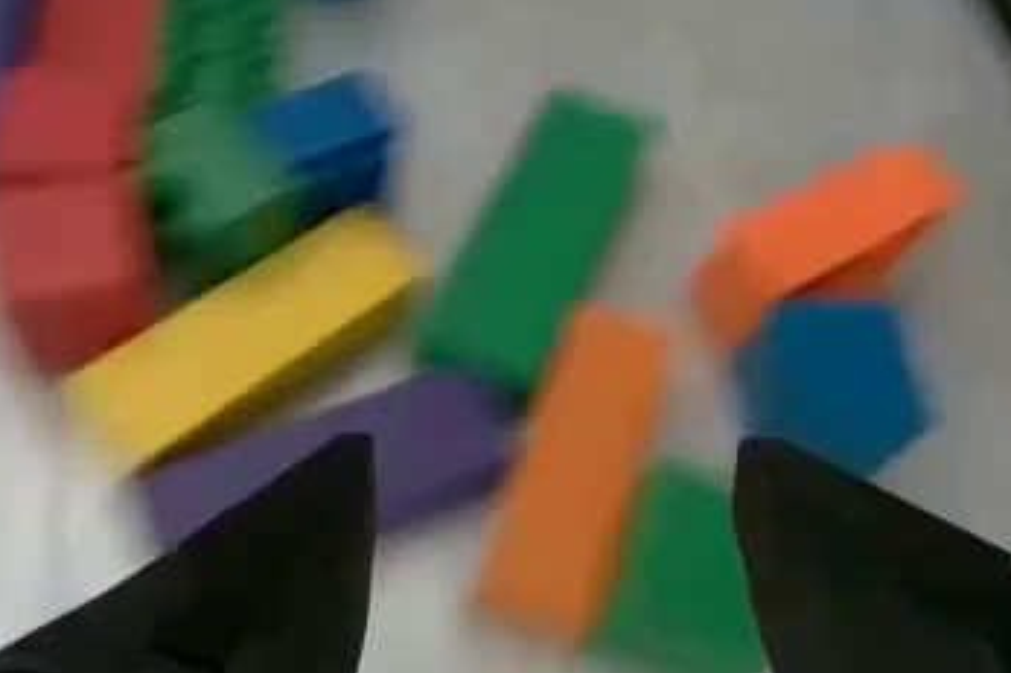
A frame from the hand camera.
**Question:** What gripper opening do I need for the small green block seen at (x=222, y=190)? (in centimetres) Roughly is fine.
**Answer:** 3 cm

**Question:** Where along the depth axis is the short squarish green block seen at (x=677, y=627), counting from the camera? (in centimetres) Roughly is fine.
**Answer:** 17 cm

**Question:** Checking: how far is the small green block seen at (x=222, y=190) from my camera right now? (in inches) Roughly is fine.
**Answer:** 8 in

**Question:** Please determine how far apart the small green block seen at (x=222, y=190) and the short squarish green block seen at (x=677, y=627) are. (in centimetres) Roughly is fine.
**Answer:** 12 cm

